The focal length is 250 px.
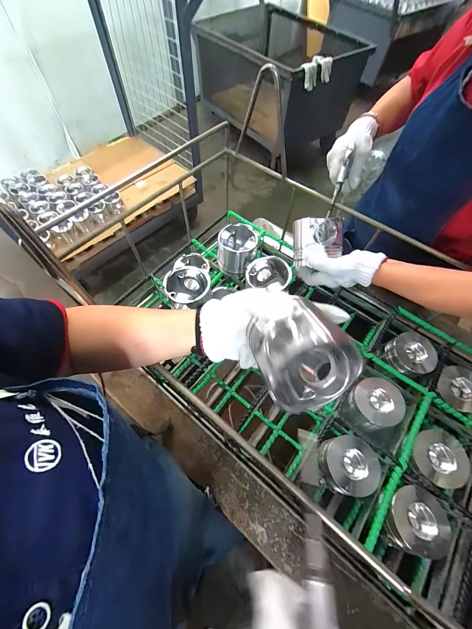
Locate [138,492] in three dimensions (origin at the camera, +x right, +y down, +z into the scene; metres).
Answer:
(-0.080, 0.146, 0.202)

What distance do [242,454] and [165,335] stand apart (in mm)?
357

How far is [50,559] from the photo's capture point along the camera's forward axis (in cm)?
13.4

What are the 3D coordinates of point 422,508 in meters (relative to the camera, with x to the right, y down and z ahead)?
(0.309, 0.324, 0.418)

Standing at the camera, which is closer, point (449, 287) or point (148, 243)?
point (449, 287)

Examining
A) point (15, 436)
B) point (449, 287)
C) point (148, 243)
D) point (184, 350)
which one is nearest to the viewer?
point (15, 436)

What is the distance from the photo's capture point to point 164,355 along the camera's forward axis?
32.5 centimetres

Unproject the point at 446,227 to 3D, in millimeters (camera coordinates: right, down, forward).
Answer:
(380, -156, 466)

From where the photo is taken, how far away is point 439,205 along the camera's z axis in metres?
0.444

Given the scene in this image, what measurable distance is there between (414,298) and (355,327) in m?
0.365

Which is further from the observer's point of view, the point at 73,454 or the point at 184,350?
the point at 184,350

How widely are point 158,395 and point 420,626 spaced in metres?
0.581

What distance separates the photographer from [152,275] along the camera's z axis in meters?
0.631

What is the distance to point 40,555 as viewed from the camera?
0.432ft

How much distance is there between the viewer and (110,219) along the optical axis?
4.499 feet

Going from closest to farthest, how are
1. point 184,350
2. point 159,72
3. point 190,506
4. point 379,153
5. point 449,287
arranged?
point 184,350 < point 190,506 < point 449,287 < point 379,153 < point 159,72

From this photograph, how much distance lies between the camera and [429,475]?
1.529 ft

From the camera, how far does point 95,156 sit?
1613 mm

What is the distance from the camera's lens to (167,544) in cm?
23.2

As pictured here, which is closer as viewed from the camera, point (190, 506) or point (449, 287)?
point (190, 506)

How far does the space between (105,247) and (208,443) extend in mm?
1316

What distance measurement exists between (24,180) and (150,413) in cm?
161.6

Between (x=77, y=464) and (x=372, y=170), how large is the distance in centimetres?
78.5
